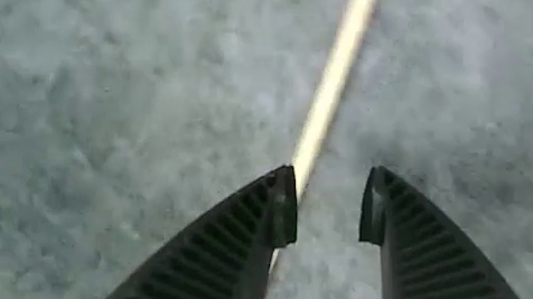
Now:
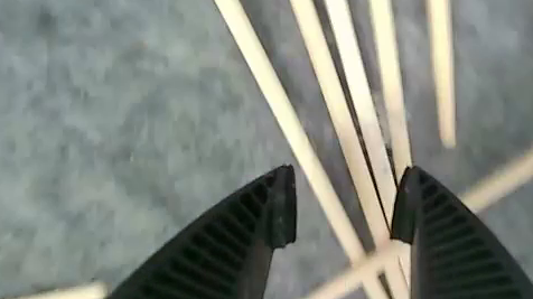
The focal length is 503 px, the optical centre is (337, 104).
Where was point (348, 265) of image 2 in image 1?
out of view
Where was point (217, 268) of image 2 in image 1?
on the gripper
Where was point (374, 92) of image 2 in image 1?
out of view
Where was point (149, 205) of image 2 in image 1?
out of view
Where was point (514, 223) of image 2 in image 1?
out of view
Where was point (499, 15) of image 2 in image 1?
out of view
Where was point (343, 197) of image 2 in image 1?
out of view
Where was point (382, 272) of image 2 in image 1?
out of view
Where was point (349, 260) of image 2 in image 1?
out of view
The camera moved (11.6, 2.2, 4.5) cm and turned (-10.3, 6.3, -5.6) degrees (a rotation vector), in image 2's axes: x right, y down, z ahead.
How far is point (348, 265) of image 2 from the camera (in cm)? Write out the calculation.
Same point in image 1: out of view, so can't triangulate
Depth ≈ 17.0 cm
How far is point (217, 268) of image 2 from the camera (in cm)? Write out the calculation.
Same point in image 1: it moves with the camera, so can't triangulate
Depth ≈ 9.6 cm
